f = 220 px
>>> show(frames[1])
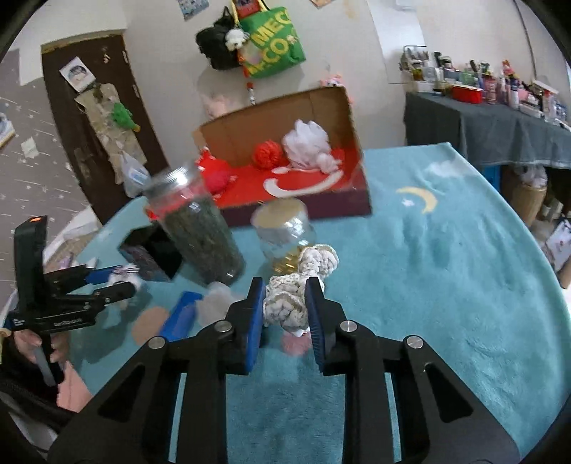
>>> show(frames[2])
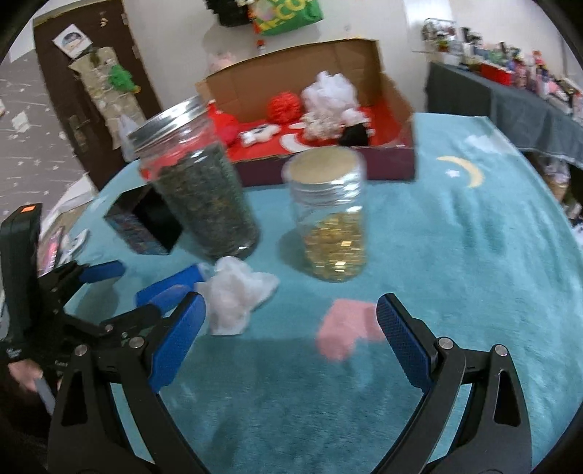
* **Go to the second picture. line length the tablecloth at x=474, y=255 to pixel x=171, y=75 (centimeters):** 183.7
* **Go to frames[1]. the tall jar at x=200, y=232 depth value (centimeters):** 18.8
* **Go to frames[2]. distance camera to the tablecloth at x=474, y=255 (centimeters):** 12.5
